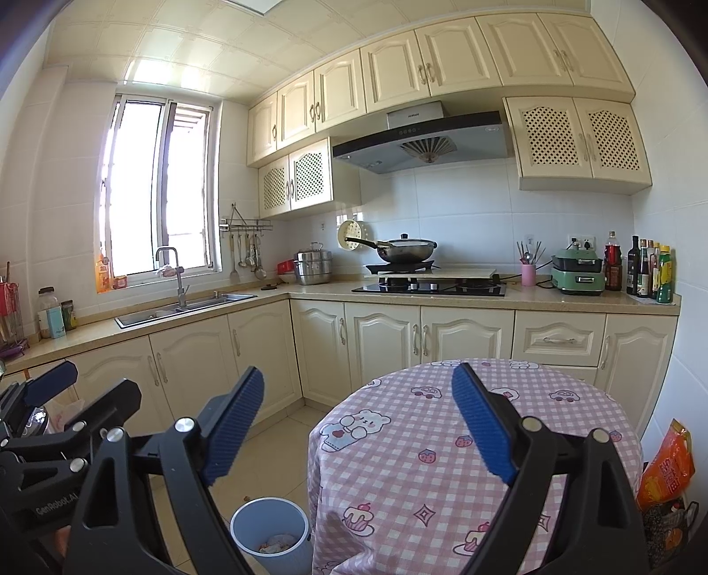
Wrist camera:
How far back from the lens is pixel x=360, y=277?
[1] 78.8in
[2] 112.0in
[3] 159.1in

[1]

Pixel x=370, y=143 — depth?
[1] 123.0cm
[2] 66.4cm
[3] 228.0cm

[1]

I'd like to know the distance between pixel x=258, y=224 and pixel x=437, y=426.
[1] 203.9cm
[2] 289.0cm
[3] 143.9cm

[1]

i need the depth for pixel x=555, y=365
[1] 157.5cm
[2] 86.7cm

[2]

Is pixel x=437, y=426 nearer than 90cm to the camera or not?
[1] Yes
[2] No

[1]

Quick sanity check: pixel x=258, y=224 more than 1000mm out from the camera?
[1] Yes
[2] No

[1]

